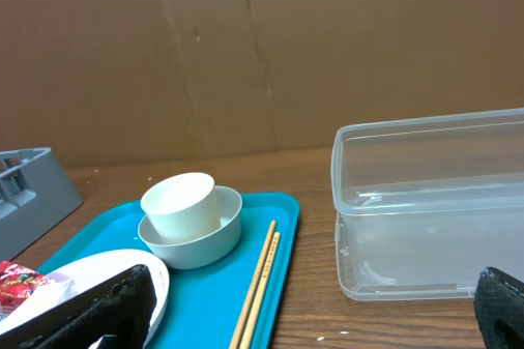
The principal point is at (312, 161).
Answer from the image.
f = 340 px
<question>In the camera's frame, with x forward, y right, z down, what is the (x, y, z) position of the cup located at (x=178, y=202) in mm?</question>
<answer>(369, -148, 45)</answer>
